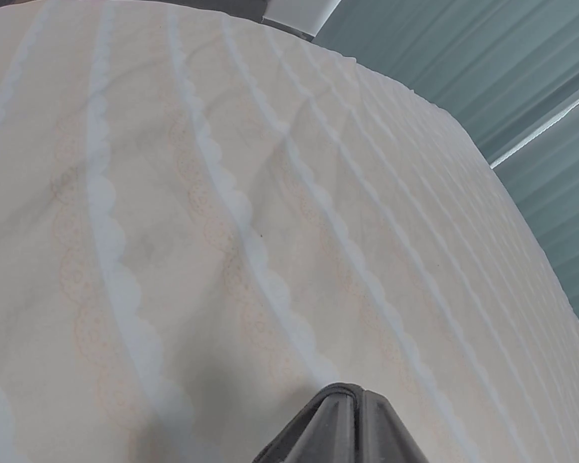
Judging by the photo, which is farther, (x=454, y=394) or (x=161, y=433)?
(x=454, y=394)

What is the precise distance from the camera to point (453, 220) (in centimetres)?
34.1

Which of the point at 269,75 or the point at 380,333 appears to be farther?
the point at 269,75

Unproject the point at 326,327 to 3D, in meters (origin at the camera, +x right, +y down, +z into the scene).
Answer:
(0.021, 0.060, 0.155)

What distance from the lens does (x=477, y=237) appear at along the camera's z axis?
36.5cm

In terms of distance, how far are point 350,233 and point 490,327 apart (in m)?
0.226

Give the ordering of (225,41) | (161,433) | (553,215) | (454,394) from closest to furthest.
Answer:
1. (161,433)
2. (454,394)
3. (225,41)
4. (553,215)

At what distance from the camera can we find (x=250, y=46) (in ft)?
1.066

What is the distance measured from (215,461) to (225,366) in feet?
0.147

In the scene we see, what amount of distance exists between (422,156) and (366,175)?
220 millimetres

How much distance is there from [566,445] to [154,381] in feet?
1.994

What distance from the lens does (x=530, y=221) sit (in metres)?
0.963

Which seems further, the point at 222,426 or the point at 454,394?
the point at 454,394

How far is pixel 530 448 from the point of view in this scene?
0.159m

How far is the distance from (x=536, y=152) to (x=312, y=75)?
4.154ft

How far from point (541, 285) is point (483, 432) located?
0.595 meters

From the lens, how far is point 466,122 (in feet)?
3.768

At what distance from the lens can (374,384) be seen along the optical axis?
5.70 inches

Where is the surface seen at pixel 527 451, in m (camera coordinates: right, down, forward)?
(0.263, 0.259, 0.153)

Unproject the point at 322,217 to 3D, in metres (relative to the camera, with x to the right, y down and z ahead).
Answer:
(0.025, -0.012, 0.208)

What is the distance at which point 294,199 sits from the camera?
204mm

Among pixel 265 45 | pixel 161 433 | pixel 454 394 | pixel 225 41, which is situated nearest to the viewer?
pixel 161 433

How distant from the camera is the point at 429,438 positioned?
133mm
